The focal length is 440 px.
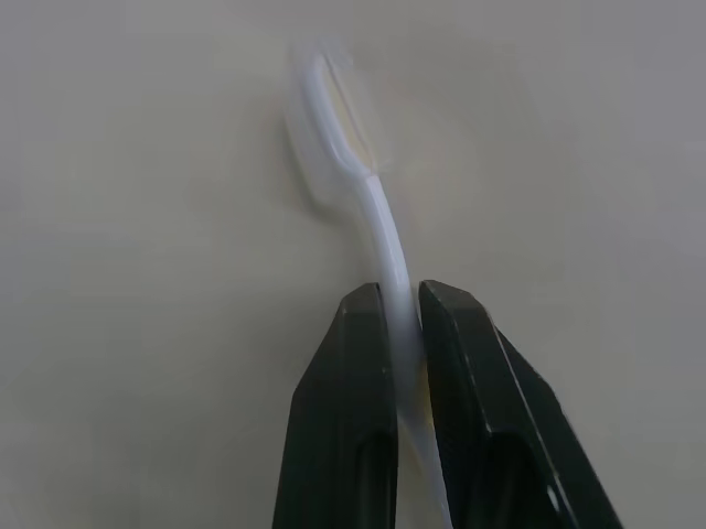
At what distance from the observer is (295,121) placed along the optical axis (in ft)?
0.367

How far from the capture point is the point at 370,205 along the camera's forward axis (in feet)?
0.315

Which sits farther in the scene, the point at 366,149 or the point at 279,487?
the point at 366,149

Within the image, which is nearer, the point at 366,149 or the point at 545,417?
the point at 545,417

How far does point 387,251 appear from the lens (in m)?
0.093

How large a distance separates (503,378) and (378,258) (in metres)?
0.040

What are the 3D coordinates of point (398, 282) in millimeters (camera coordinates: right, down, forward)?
(10, 3, 91)

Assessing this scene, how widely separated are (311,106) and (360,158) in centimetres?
1.8

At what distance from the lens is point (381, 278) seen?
0.302 feet

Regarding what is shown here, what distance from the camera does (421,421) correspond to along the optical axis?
0.287ft

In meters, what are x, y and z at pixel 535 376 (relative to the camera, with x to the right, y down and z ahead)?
(0.027, 0.017, 0.065)

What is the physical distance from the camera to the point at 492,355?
0.066 m

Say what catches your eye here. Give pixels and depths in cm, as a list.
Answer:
- white toothbrush [368,216]: 9.6 cm

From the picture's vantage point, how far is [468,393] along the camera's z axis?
6.1 cm

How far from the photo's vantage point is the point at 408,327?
8.7 centimetres
